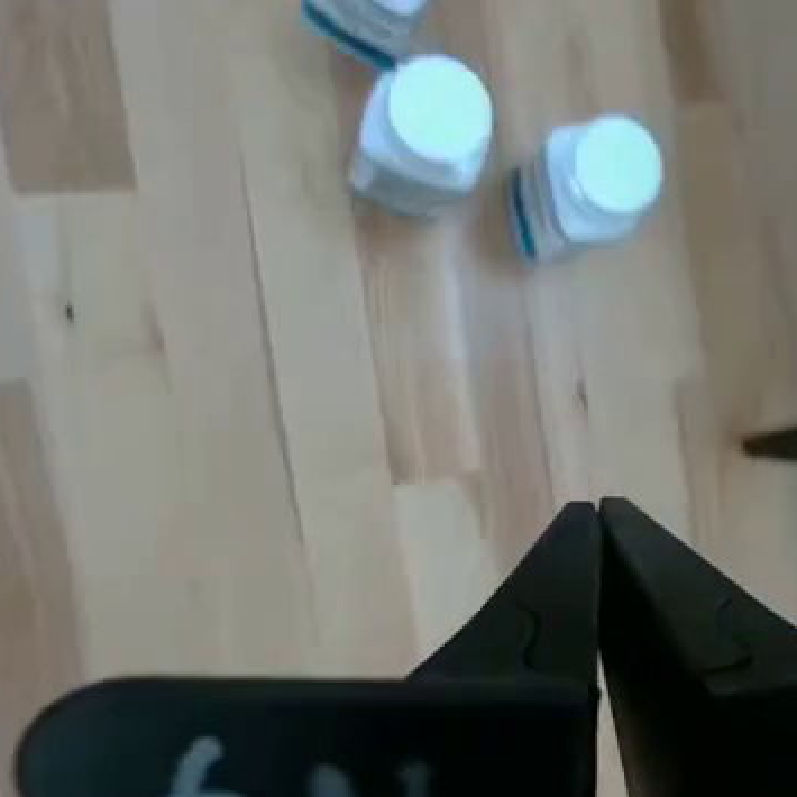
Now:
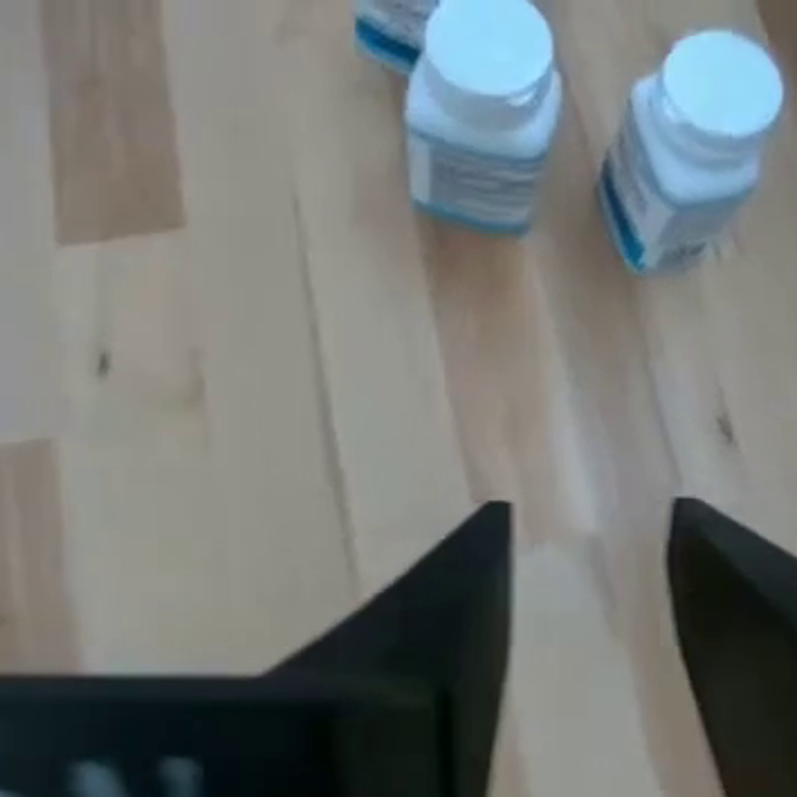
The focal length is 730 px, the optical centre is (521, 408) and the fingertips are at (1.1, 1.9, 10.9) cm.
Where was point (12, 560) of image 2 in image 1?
[1, 480]
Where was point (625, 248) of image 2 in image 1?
[523, 245]
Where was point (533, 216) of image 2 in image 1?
[450, 210]
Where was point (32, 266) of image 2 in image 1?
out of view
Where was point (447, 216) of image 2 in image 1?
[380, 203]
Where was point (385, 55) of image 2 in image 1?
[333, 38]
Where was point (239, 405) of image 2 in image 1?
[194, 358]
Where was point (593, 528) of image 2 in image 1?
[477, 467]
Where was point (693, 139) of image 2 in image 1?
[591, 208]
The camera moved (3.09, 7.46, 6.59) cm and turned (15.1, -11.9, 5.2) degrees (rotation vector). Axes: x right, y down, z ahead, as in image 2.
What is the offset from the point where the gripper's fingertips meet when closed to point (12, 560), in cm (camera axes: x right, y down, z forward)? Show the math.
Match in image 1: (1, 480)
Lens distortion: small
Corrected for the turn = (1, 480) rotated by (-15.1, 11.9, -5.2) degrees = (194, 703)
Parallax in x = 194 - 12 = 182 px
Pixels from centre = 194 - 521 = -327 px
Depth = (focal length · move right - pixels from centre · move ahead) / parallax = (730 · 3.09 - (-327) · 6.59) / 182 = (2255.7 - (-2154.93)) / 182 = 4410.63 / 182 = 24.2 cm
Right of the camera ≈ -17.1 cm
Down from the camera ≈ 5.1 cm
From the fingertips = (right, down, depth) - fingertips = (-17.1, 5.1, 24.2) - (1.1, 1.9, 10.9) = (-18.2, 3.2, 13.3) cm
Is that point where the fingertips would close? no
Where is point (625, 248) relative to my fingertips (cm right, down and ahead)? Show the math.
Match in image 1: (523, 245)
Lens distortion: small
Corrected for the turn = (523, 245) rotated by (-15.1, 11.9, -5.2) degrees = (670, 433)
Parallax in y = 433 - 248 = 185 px
Pixels from centre = 433 - 408 = 25 px
Depth = (focal length · move down - pixels from centre · move ahead) / parallax = (730 · 7.46 - 25 · 6.59) / 185 = (5445.8 - 164.75) / 185 = 5281.05 / 185 = 28.5 cm
Right of the camera = (x - centre x) · depth / focal length = (625 - 521) · 28.5 / 730 = 4.1 cm
Down from the camera = (y - centre y) · depth / focal length = (248 - 408) · 28.5 / 730 = -6.2 cm
From the fingertips = (right, down, depth) - fingertips = (4.1, -6.2, 28.5) - (1.1, 1.9, 10.9) = (3.0, -8.1, 17.6) cm
Is that point where the fingertips would close? no
